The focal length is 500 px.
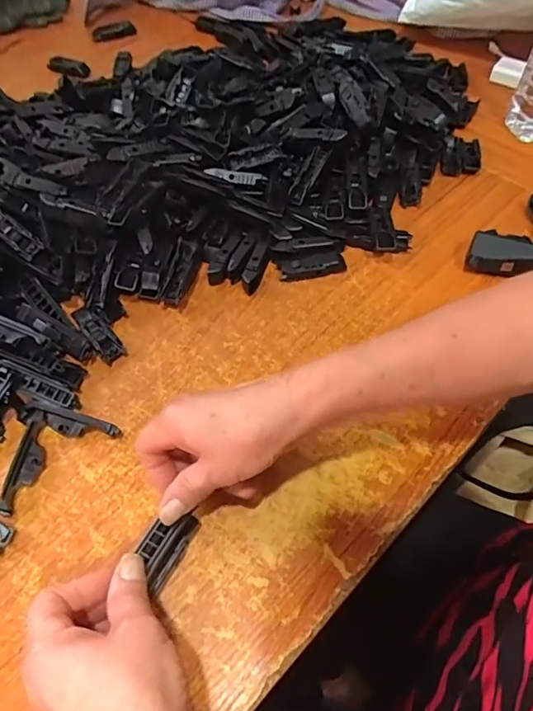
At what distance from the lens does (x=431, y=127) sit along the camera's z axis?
0.565 meters

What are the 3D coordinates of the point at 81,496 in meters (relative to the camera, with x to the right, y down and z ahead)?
(-0.140, 0.106, 0.375)

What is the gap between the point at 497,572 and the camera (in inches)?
15.42

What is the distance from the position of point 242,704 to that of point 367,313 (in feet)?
1.053

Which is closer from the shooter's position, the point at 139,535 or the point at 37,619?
the point at 37,619

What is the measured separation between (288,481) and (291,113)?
0.394 metres

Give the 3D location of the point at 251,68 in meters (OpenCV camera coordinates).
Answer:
(-0.020, -0.378, 0.652)

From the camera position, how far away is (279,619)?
32.9 cm

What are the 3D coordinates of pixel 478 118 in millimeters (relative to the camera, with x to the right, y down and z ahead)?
(274, -306, 639)

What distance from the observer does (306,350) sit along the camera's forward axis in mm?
445

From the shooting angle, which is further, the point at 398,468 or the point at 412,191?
the point at 412,191

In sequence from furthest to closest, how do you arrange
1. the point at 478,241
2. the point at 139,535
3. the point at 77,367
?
the point at 478,241 → the point at 77,367 → the point at 139,535

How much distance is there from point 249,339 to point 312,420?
169mm

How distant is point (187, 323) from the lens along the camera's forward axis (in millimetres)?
463

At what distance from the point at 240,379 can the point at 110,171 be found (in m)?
0.247

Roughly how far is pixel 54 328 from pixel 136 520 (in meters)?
0.180

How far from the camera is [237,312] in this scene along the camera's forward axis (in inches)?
18.61

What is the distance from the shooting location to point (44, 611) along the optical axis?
0.905ft

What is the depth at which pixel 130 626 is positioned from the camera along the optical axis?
0.263 meters

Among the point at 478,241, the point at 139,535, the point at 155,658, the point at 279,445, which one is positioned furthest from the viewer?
the point at 478,241

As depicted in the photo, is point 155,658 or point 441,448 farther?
point 441,448

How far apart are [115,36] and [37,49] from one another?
0.377 ft

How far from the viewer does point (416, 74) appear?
63.8 cm
